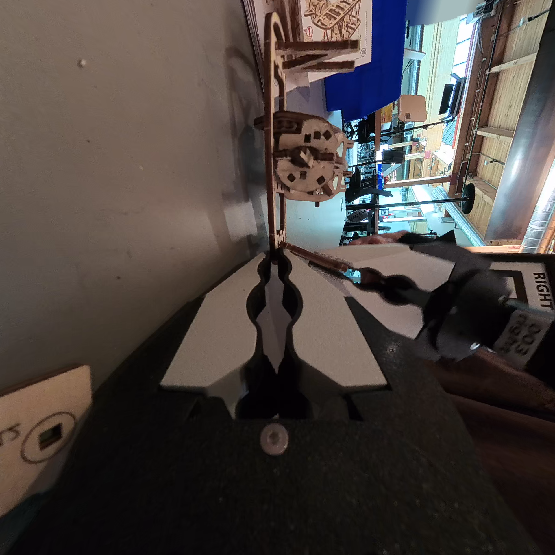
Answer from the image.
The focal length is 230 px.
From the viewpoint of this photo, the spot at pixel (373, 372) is 6.8 centimeters away.
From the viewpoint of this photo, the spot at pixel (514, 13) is 479.0 centimeters away.
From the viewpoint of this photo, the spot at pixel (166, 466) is 4.6 centimeters away.
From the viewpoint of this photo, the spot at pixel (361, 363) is 7.0 centimeters away.
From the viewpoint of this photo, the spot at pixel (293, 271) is 11.2 centimeters away.
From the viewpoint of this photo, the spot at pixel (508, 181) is 332.8 centimeters away.
